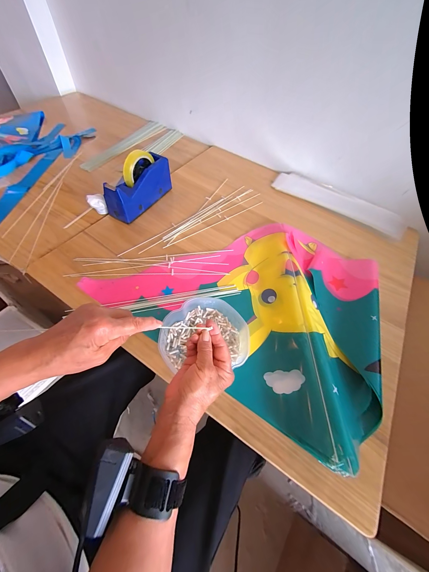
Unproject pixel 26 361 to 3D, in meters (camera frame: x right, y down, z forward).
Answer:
(-0.195, 0.079, 0.224)

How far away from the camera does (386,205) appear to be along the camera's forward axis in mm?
682

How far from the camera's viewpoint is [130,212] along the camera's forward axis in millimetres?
568

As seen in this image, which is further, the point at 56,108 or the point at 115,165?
the point at 56,108

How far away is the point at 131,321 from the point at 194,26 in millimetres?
1321

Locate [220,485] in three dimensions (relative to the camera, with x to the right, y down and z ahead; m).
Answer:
(0.009, 0.307, 0.331)

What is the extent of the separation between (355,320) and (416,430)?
0.781ft

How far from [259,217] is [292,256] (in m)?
0.18

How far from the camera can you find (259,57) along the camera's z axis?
100.3 centimetres

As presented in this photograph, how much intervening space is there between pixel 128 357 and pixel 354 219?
75.4cm

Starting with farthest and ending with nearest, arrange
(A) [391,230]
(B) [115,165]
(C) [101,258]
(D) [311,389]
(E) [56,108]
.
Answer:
(E) [56,108]
(B) [115,165]
(A) [391,230]
(C) [101,258]
(D) [311,389]

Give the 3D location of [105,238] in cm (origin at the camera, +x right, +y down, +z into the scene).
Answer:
(-27.9, -12.3, 55.1)

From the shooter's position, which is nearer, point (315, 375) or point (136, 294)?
point (315, 375)

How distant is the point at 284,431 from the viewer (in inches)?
13.48

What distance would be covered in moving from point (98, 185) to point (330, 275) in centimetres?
73.8

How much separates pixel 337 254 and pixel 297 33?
911 millimetres

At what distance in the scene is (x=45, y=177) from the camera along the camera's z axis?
0.68 metres

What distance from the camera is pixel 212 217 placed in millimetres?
627

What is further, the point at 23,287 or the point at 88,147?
the point at 23,287

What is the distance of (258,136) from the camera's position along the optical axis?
1398mm

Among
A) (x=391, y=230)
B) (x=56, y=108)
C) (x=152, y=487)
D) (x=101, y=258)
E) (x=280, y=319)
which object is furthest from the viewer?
(x=56, y=108)

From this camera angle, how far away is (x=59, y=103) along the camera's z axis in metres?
1.01

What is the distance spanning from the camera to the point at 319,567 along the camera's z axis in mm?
498
